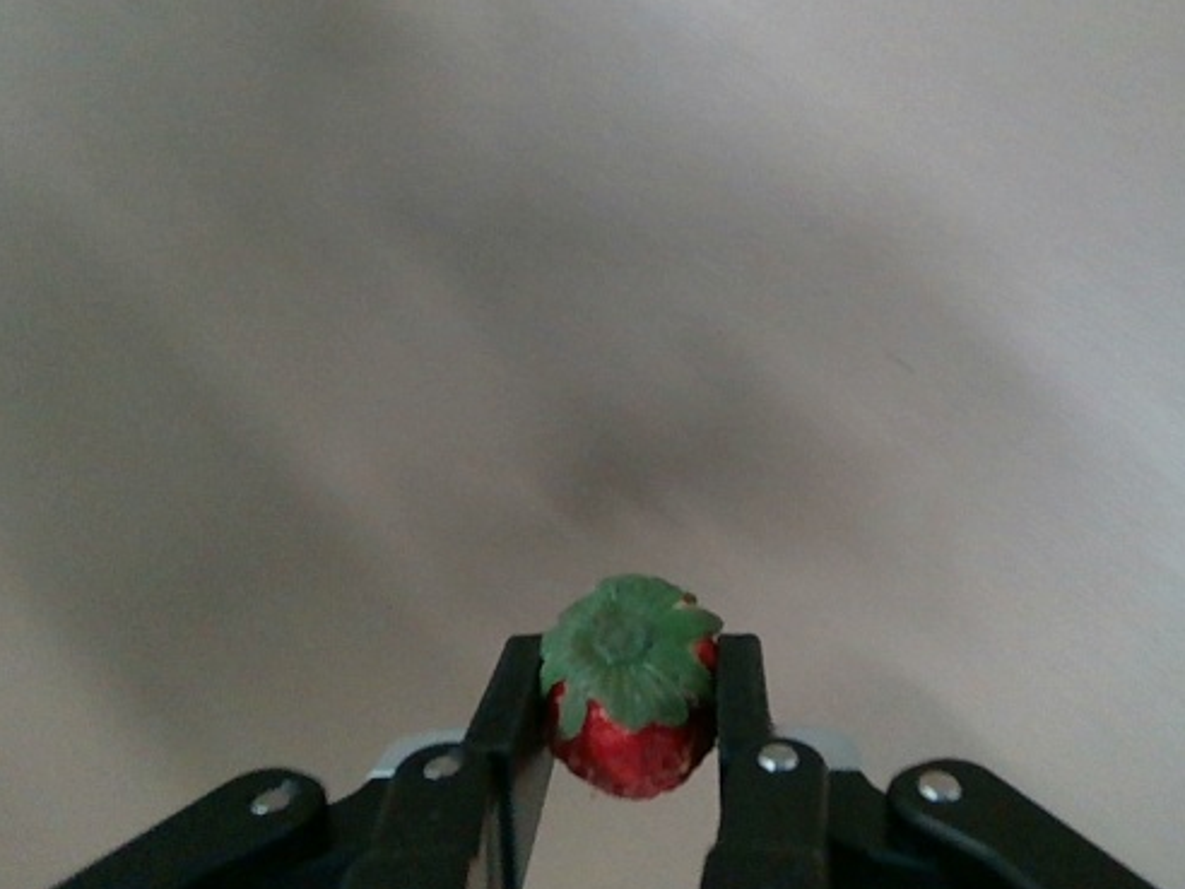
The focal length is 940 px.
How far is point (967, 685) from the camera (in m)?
0.219
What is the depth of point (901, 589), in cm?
22.2
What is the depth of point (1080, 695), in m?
0.212
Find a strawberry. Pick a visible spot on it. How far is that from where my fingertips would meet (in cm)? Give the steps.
Where the fingertips would meet: pixel (633, 685), depth ≈ 16.4 cm
Strawberry: pixel (627, 673), depth ≈ 13.9 cm
Ahead = object depth - fingertip depth = 13.9 - 16.4 = -2.5 cm
Right of the fingertips ≈ 0.1 cm
Down from the fingertips ≈ -1.1 cm
Distance = √(ahead² + right² + down²) = √((-2.5)² + 0.1² + (-1.1)²) = 2.7 cm
